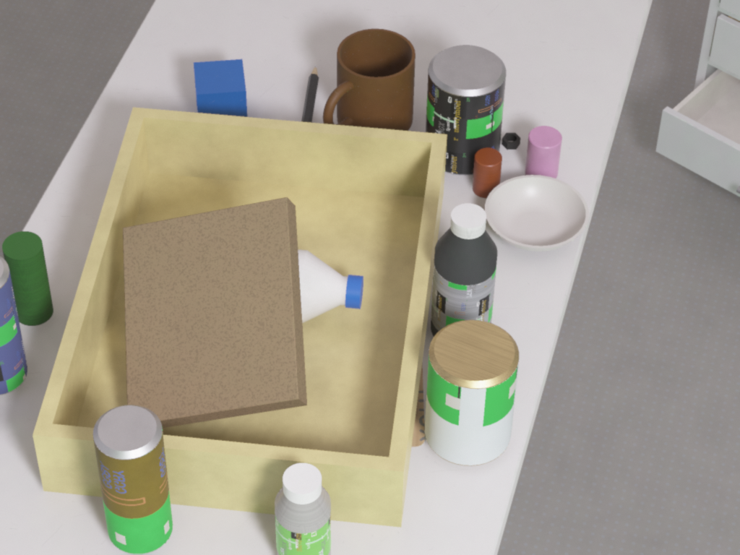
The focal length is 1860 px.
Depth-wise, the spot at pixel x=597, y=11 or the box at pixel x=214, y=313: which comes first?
The box at pixel x=214, y=313
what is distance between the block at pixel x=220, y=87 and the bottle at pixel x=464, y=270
0.38 metres
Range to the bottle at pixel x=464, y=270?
1.59 metres
